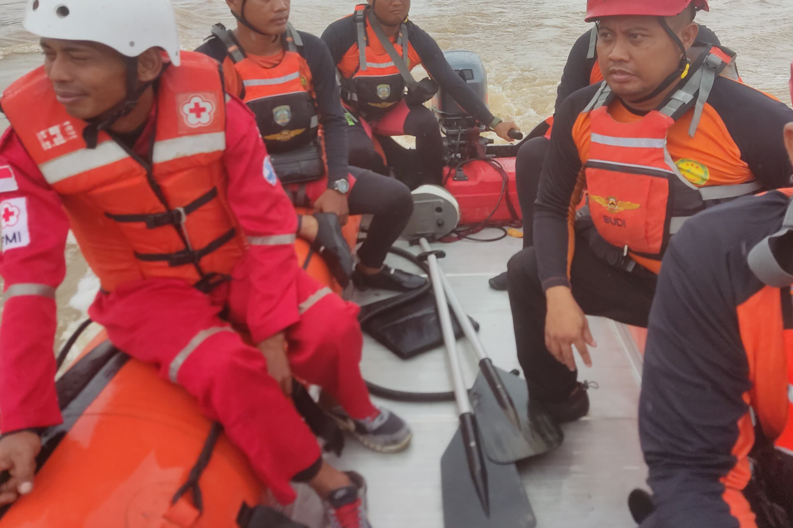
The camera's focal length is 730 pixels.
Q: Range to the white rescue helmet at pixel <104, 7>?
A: 1.42 m
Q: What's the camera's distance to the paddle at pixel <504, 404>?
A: 1.77 m
